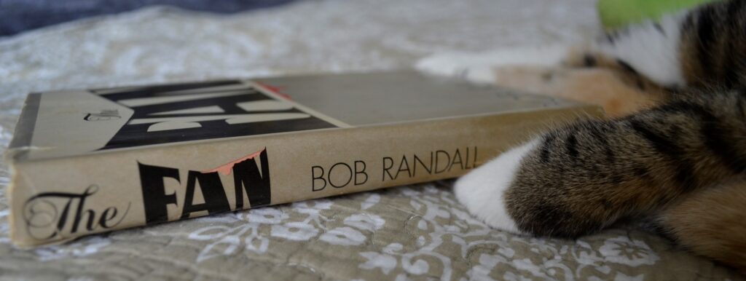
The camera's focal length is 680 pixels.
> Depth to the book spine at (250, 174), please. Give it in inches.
Around 8.6in.
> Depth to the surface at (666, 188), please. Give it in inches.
Around 8.8in.
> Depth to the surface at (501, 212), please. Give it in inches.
Around 9.2in.
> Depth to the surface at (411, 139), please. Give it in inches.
Around 9.6in.
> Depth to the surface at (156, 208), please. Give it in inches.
Around 8.2in.
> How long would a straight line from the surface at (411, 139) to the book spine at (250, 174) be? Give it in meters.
Estimated: 0.060m.
